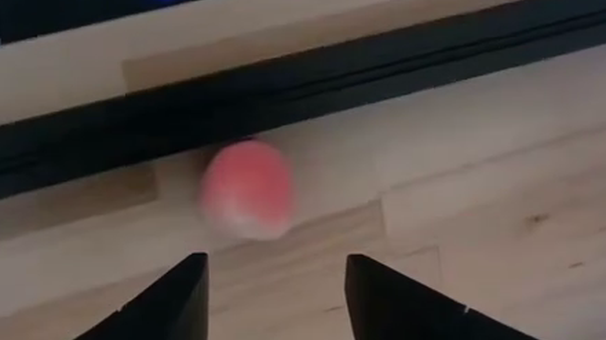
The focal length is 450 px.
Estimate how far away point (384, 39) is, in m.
0.136
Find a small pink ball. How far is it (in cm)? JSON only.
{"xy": [247, 186], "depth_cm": 12.4}
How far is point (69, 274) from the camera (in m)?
0.148
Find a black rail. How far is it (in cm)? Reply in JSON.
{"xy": [236, 101], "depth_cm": 13.1}
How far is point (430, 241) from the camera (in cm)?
16.6
